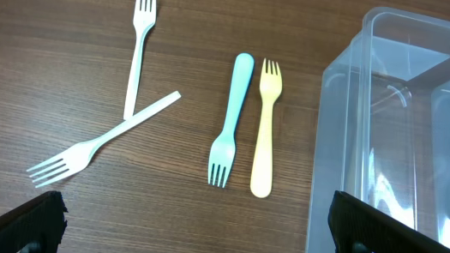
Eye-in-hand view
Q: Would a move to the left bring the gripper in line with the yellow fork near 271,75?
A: no
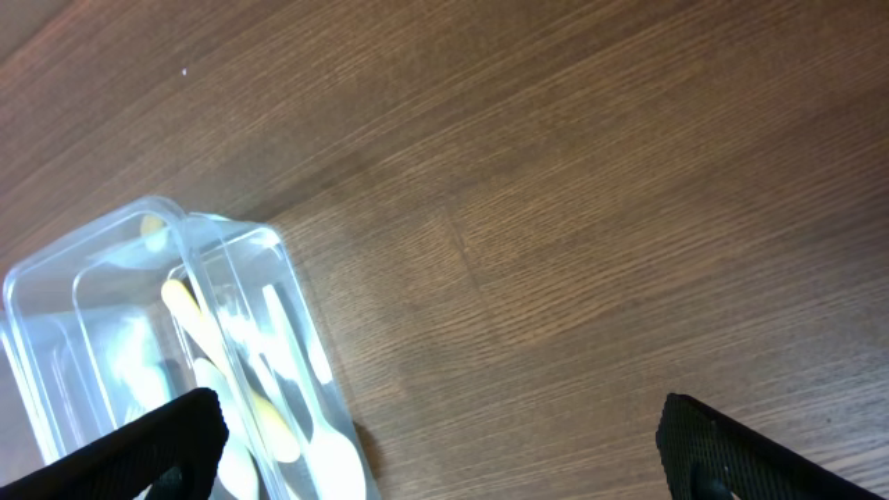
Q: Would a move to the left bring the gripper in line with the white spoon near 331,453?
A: yes
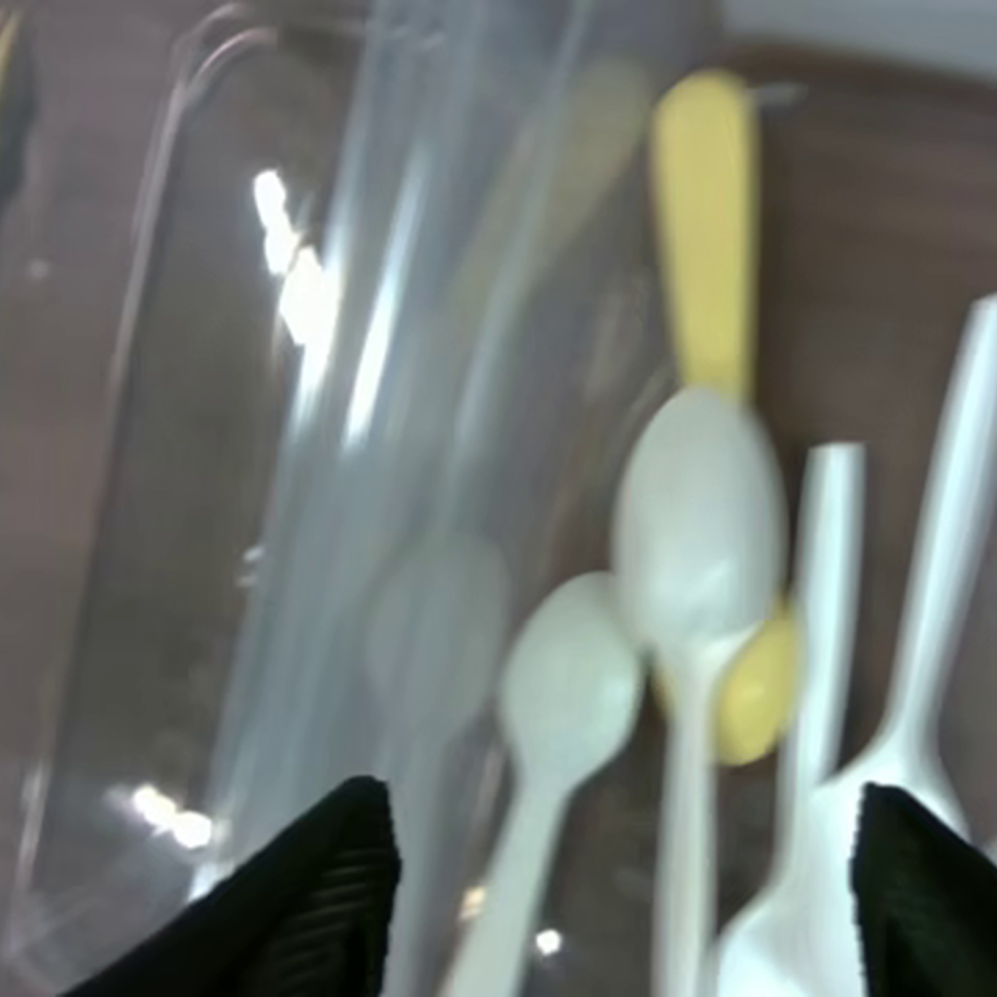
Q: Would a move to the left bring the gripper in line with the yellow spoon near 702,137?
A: no
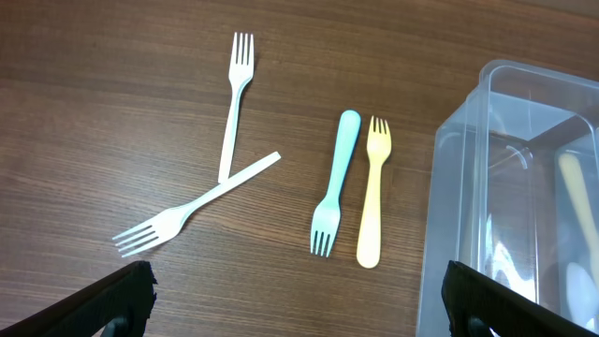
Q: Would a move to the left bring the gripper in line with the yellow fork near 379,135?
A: no
